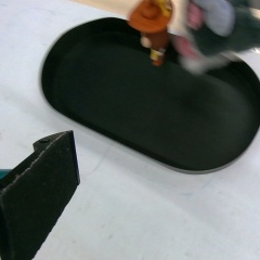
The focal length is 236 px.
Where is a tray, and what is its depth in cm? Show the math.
Pixel: (151, 123)
Edges: (46, 57), (257, 131)
Span in the image = √((257 − 46)² + (131 − 57)²) = 224 px
Real span ≈ 29.8 cm
Distance = focal length × real span ÷ span in the image = 236 × 29.8 ÷ 224 = 31.4 cm
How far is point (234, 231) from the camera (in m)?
0.24
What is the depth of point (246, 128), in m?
0.27
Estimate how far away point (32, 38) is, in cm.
38.4
